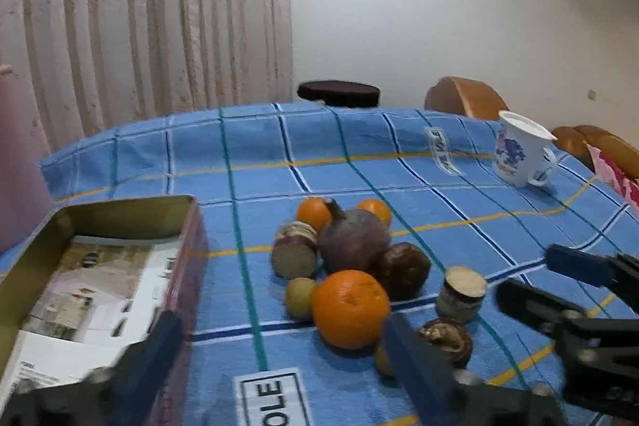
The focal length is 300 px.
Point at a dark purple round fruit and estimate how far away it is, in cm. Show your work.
Pixel: (354, 241)
Opposite edges: (319, 234), (388, 245)
Size in the image = √((388 − 319)² + (245 − 234)²) = 70 px
True size ≈ 4.8 cm
Distance = focal length × true size / size in the image = 300 × 4.8 / 70 = 20.6 cm
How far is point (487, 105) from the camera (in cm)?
104.2
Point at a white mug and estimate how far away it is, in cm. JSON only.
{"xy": [524, 159], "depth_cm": 31.4}
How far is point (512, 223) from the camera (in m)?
0.260
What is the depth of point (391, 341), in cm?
9.7
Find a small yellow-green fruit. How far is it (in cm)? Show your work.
Pixel: (300, 289)
Opposite edges: (296, 319), (302, 277)
Size in the image = √((302 − 296)² + (319 − 277)²) = 42 px
True size ≈ 2.7 cm
Distance = focal length × true size / size in the image = 300 × 2.7 / 42 = 19.3 cm
